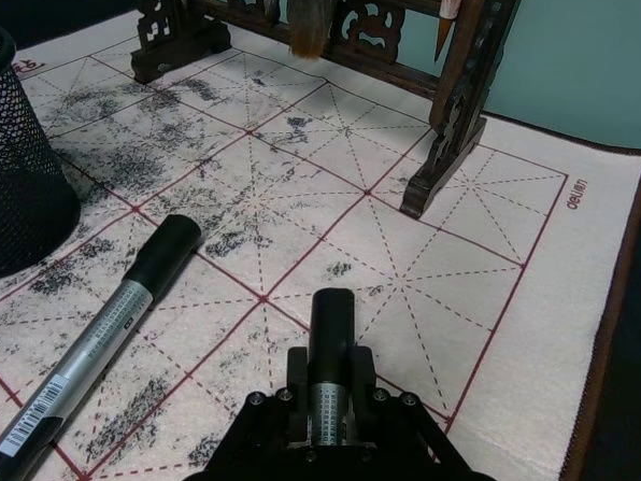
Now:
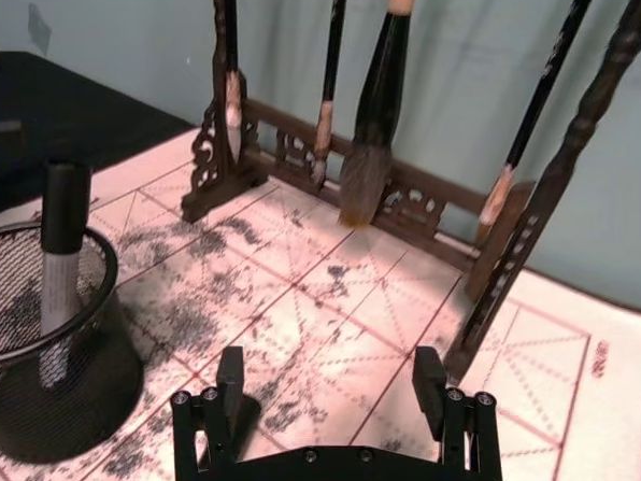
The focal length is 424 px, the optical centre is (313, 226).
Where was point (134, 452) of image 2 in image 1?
[64, 273]
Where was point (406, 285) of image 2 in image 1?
[372, 133]
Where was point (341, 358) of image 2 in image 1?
[293, 194]
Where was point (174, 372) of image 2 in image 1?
[112, 207]
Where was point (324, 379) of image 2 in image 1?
[273, 211]
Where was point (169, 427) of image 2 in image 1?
[102, 253]
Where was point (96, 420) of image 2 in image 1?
[16, 235]
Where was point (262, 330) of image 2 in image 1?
[211, 171]
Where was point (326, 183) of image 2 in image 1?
[282, 19]
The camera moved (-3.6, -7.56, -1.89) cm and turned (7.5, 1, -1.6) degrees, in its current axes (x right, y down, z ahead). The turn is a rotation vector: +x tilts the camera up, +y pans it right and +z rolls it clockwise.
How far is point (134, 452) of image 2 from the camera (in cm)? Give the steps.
Same point in image 1: (64, 273)
Lens distortion: small
Corrected for the turn = (64, 273) rotated by (-7.5, -1, 1.6) degrees = (46, 324)
Shift in y = 324 - 452 = -128 px
Pixels from centre = 324 - 226 = 98 px
Depth = (focal length * move down - pixels from centre * move ahead) / shift = (424 * (-7.56) - 98 * (-1.89)) / (-128) = (-3205.44 - (-185.22)) / (-128) = -3020.22 / (-128) = 23.6 cm
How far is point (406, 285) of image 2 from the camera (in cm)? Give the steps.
Same point in image 1: (372, 133)
Lens distortion: small
Corrected for the turn = (372, 133) rotated by (-7.5, -1, 1.6) degrees = (365, 192)
Shift in y = 192 - 285 = -93 px
Pixels from centre = 192 - 226 = -34 px
Depth = (focal length * move down - pixels from centre * move ahead) / shift = (424 * (-7.56) - (-34) * (-1.89)) / (-93) = (-3205.44 - 64.26) / (-93) = -3269.7 / (-93) = 35.2 cm
